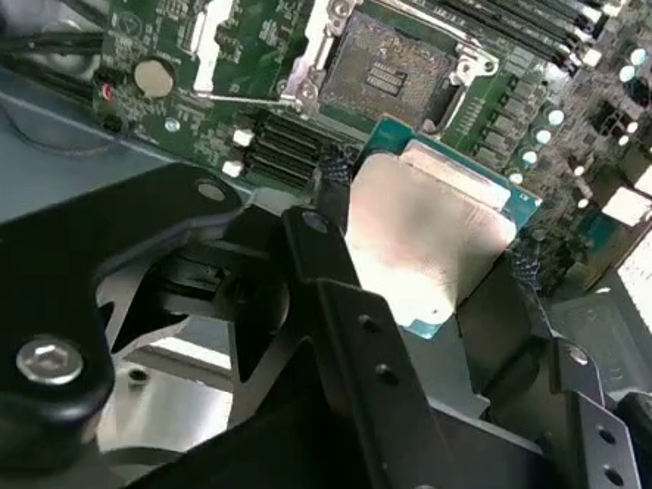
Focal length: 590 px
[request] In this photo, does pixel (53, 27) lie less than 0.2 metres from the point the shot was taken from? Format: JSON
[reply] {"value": false}
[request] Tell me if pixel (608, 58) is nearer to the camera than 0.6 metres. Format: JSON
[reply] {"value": true}
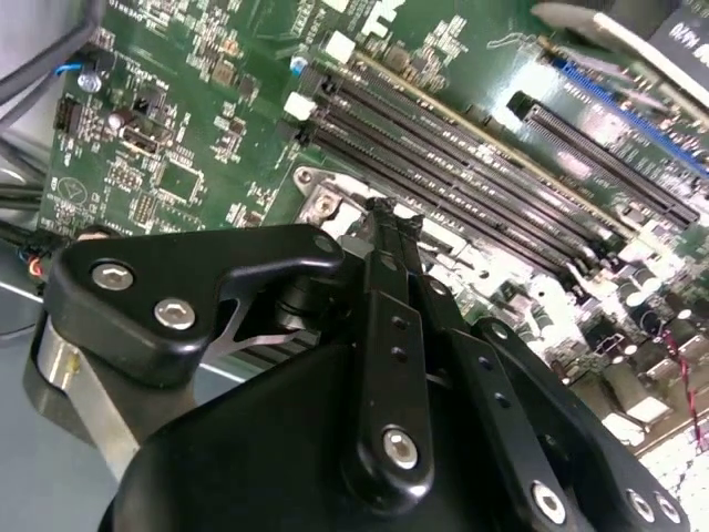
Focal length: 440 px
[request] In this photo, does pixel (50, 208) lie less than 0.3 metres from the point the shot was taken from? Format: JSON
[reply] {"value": true}
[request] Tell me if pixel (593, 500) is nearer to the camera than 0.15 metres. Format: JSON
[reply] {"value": true}
